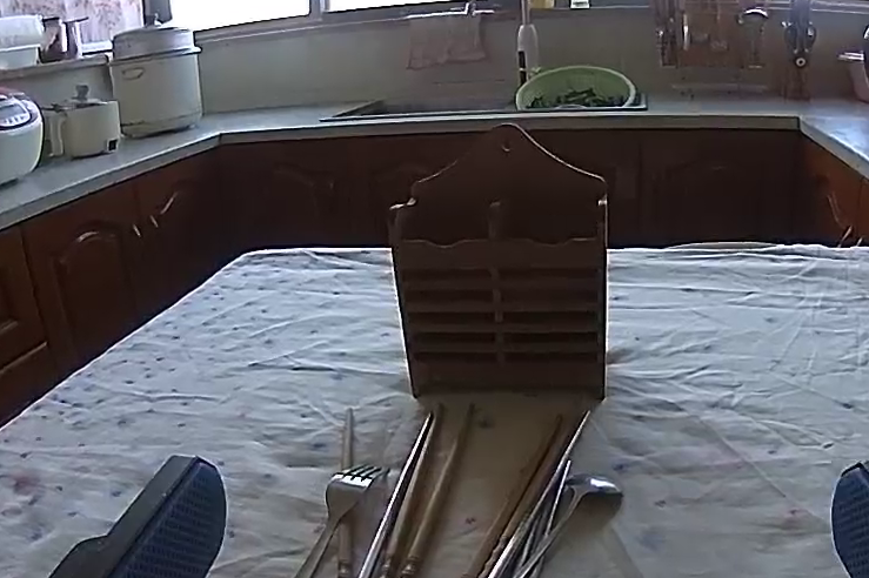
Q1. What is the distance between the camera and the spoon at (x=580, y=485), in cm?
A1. Looks like 39.8cm.

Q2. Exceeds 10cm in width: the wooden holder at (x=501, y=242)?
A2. yes

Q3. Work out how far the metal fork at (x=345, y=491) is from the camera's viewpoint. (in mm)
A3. Approximately 391mm.

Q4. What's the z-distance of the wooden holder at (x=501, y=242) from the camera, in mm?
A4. 483mm, roughly.

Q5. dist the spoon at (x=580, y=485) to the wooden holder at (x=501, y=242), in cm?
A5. 17.0cm or so.

